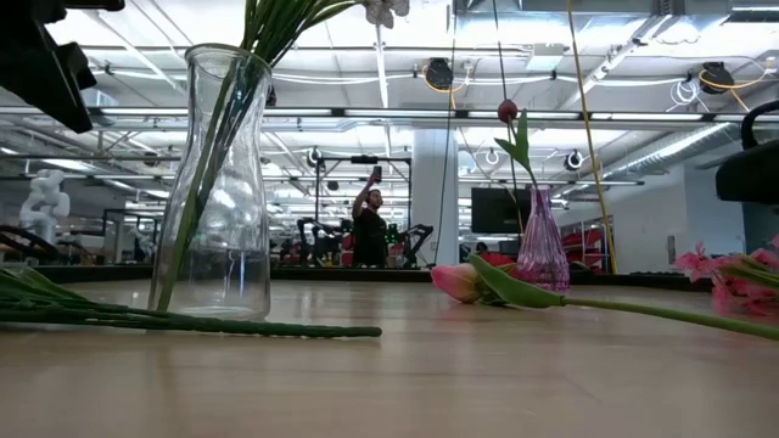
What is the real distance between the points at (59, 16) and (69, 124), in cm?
9.7
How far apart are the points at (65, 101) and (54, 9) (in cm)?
10.8
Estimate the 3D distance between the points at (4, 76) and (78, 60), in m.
0.048
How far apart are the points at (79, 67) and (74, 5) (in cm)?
4.6
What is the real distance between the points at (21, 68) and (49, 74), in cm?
1.4
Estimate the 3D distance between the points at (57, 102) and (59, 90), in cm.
0.8
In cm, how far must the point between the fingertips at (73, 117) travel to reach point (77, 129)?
1.5
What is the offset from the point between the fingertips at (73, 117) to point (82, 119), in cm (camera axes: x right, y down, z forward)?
-0.5, -0.2, 1.4
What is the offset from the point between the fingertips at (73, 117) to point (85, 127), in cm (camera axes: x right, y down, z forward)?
-0.3, 0.3, 1.5
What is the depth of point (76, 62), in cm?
30.9
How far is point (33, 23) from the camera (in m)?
0.248
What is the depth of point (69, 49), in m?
0.301
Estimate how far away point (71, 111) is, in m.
0.287
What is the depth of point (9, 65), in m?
0.244
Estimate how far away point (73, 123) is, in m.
0.286
